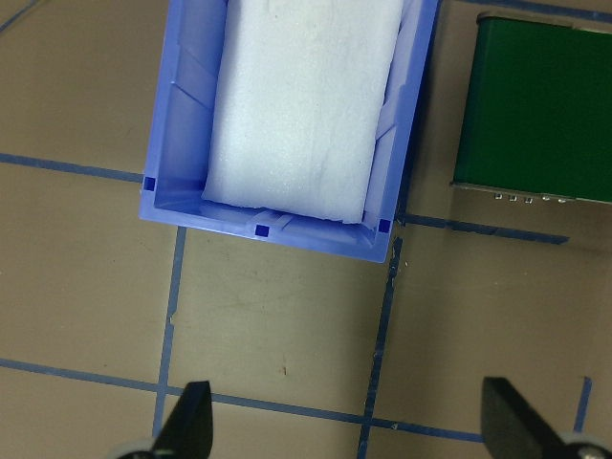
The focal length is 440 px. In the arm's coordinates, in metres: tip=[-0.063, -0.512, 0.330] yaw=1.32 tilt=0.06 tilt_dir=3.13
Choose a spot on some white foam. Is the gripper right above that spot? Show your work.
White foam: pixel (304, 62)
Going straight down, the gripper lands at: (327, 267)
Offset right in the picture ≈ -0.019 m
Offset up in the picture ≈ 0.213 m
Picture right, in the arm's axes = (cos(yaw), sin(yaw)) = (cos(1.32), sin(1.32)) = (0.248, 0.969)
Picture up, in the arm's axes = (-sin(yaw), cos(yaw)) = (-0.969, 0.248)
Move = offset right × picture right + offset up × picture up = -0.019 × (0.248, 0.969) + 0.213 × (-0.969, 0.248) = (-0.211, 0.034) m
Target = tip + move = (-0.063, -0.512) + (-0.211, 0.034) = (-0.274, -0.478) m
Distance to move = √((-0.211)² + 0.034²) = 0.214 m
Lined up (within 0.02 m)? 0.214 ≥ 0.02, so no
